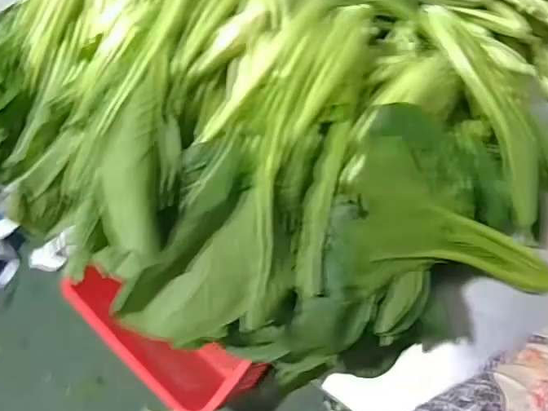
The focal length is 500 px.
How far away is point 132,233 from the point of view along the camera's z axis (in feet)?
1.194

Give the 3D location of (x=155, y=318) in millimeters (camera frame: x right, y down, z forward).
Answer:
(-93, 89, 382)

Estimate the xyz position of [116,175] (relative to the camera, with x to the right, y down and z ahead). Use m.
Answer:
(-0.125, -0.024, 0.386)

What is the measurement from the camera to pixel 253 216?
37.7 cm

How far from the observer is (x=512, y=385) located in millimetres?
306

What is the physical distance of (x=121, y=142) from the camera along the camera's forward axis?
1.308 feet

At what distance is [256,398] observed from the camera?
1.352 m

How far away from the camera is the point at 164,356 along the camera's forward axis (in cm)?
130.8

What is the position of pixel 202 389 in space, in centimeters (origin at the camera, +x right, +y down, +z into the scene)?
(-18.1, 47.8, 123.0)

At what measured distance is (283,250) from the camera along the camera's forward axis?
38.1cm

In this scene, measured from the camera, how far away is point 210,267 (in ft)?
1.247

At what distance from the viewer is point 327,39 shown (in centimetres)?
40.5

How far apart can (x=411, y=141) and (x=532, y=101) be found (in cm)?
20.2
